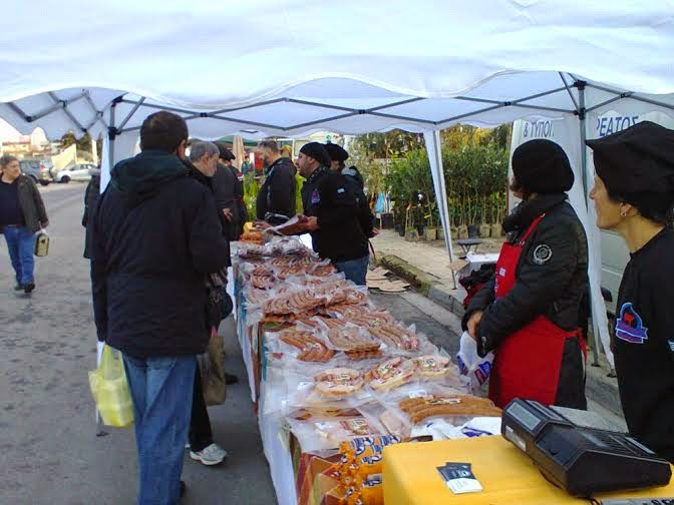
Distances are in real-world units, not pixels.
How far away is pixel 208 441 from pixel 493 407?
2248 mm

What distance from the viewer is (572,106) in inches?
204

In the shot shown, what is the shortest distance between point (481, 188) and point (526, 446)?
40.2 feet

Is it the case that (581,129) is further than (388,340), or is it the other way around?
(581,129)

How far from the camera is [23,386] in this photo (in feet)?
17.8

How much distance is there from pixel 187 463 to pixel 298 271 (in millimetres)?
1736

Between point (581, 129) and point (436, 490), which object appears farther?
point (581, 129)

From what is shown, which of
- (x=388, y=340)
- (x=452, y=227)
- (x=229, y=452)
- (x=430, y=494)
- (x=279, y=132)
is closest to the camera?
(x=430, y=494)

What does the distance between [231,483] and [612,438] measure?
292cm

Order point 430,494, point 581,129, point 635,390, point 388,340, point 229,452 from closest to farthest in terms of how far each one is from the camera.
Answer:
point 430,494
point 635,390
point 388,340
point 229,452
point 581,129

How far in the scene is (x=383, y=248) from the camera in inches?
484

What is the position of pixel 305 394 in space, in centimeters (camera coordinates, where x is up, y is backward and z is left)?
(-60, -254, 13)

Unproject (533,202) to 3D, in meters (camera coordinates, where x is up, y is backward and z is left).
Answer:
(0.23, -2.75, -0.89)

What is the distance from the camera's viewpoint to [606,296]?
5496 mm

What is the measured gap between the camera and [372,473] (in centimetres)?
184

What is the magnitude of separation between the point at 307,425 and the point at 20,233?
762 centimetres

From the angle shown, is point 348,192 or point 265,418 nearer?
point 265,418

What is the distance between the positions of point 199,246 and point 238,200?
692 cm

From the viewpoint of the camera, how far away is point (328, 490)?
1.85m

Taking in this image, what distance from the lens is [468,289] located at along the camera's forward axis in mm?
4582

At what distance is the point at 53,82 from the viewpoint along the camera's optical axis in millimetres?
2564

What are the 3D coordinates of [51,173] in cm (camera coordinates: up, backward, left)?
(589, -4506, 2136)

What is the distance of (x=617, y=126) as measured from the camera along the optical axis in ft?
17.3
